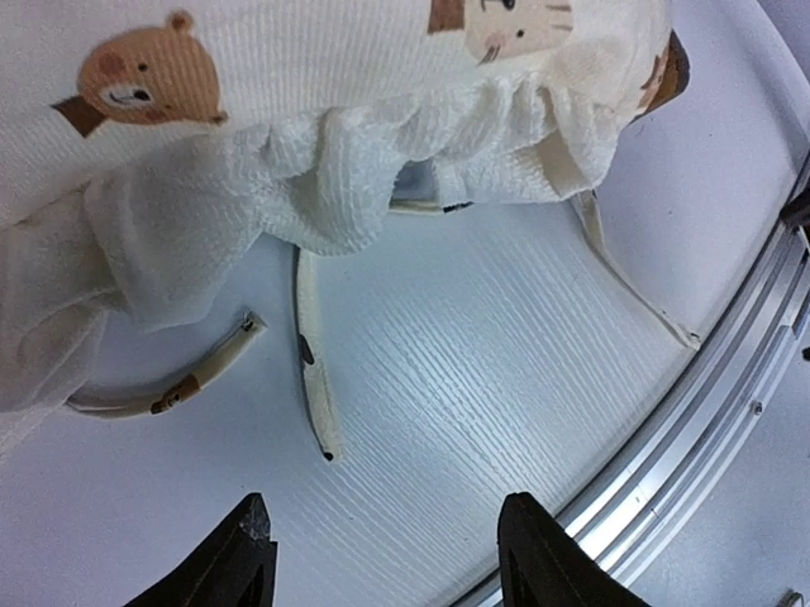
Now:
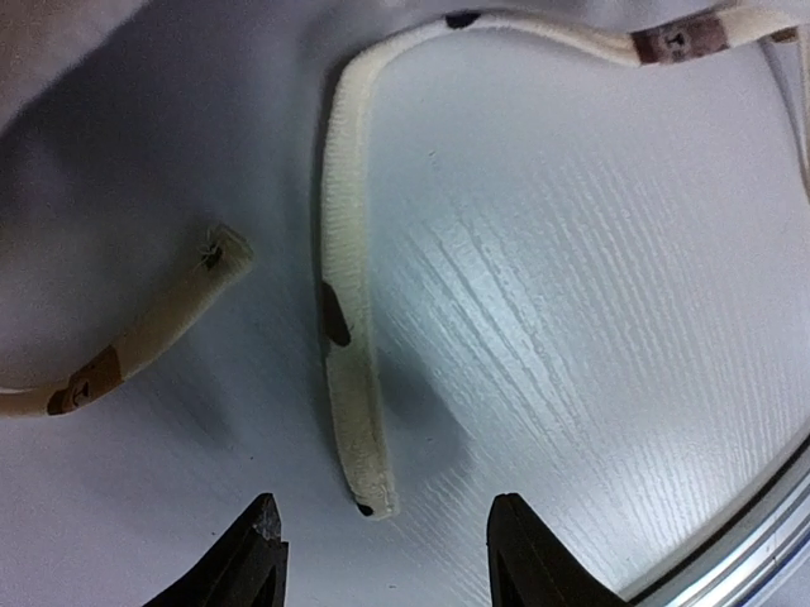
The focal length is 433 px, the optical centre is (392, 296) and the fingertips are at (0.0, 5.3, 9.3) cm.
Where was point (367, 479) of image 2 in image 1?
[328, 435]
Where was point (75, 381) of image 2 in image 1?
[167, 395]
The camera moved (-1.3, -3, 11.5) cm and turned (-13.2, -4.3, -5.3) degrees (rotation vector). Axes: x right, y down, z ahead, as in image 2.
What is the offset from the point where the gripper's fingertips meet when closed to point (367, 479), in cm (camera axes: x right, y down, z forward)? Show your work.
In image 1: (328, 435)
Lens distortion: small
Without the rotation = (328, 435) rotated by (13.2, 4.3, 5.3) degrees = (356, 326)
Parallax in y = 326 - 479 = -153 px
Pixels from centre = 326 - 296 = 30 px
Depth = (focal length · move down - pixels from centre · move ahead) / parallax = (433 · (-3) - 30 · 11.5) / (-153) = (-1299 - 345) / (-153) = -1644 / (-153) = 10.7 cm
Right of the camera ≈ -0.7 cm
Down from the camera ≈ 4.8 cm
Offset = (right, down, depth) - fingertips = (-0.7, 4.8, 10.7) - (0.0, 5.3, 9.3) = (-0.7, -0.5, 1.4) cm
Between the fingers? maybe
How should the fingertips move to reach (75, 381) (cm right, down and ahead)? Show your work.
In image 1: (167, 395)
Lens distortion: too large to triangulate
Estimated depth ≈ 9.6 cm
Right of the camera ≈ -8.8 cm
Down from the camera ≈ 2.4 cm
Offset = (right, down, depth) - fingertips = (-8.8, 2.4, 9.6) - (0.0, 5.3, 9.3) = (-8.8, -2.9, 0.3) cm
Between the fingers? no
